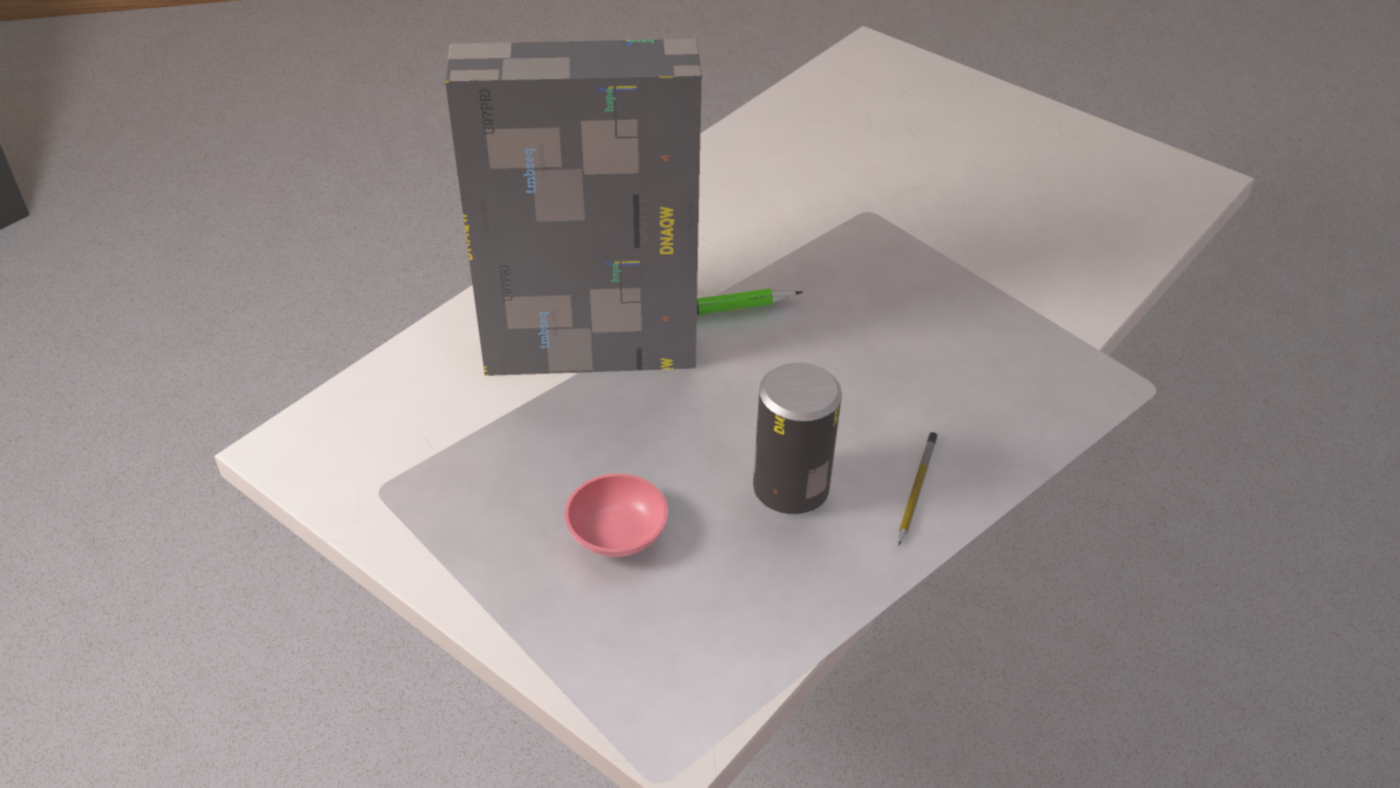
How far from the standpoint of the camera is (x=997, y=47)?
3.069m

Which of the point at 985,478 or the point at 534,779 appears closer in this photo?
the point at 985,478

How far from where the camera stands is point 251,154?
2.699 metres

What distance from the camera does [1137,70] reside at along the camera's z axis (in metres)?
3.005

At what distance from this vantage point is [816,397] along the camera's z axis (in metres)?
1.033

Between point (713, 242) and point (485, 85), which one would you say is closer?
point (485, 85)

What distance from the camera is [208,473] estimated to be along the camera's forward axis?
81.18 inches

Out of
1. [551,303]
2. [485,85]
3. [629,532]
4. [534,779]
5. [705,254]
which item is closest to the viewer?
[485,85]

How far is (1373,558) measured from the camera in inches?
77.93

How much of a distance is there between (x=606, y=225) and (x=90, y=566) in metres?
1.223

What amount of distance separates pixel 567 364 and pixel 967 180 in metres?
0.534

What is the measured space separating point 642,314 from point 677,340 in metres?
0.046

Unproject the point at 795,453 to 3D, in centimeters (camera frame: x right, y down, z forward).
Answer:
(7.7, 4.8, 104.7)

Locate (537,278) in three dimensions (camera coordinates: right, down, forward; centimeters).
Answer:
(-14.2, -10.1, 114.4)

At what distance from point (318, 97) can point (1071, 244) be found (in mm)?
1984

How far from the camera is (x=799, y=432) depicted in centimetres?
103.0

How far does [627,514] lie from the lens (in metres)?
1.097
